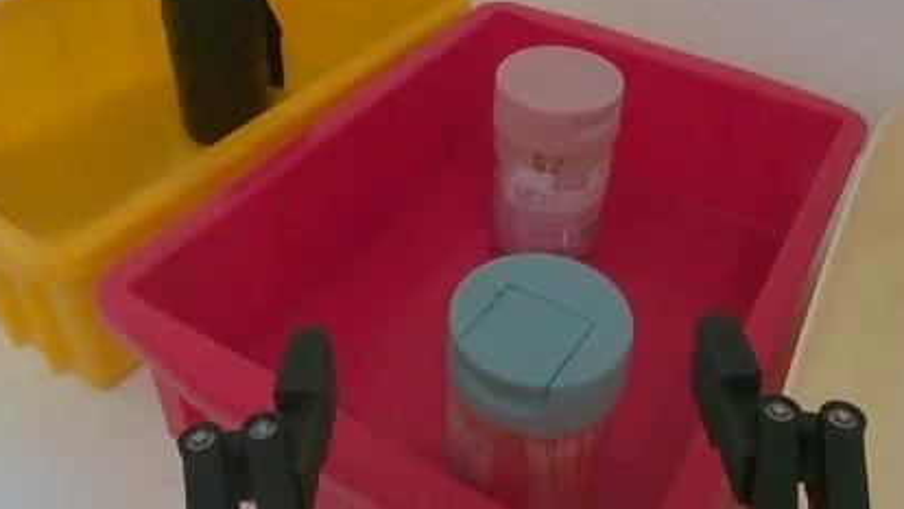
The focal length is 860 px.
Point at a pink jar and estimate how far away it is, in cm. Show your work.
Location: (555, 92)
Opposite edges: (495, 146), (611, 154)
Apparent span = sqrt((611 - 495)^2 + (154 - 146)^2) = 116 px
Real span ≈ 4.5 cm
Distance = focal length * real span / apparent span = 860 * 4.5 / 116 = 33.4 cm
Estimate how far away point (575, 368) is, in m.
0.22
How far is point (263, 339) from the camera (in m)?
0.32
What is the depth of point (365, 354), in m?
0.32
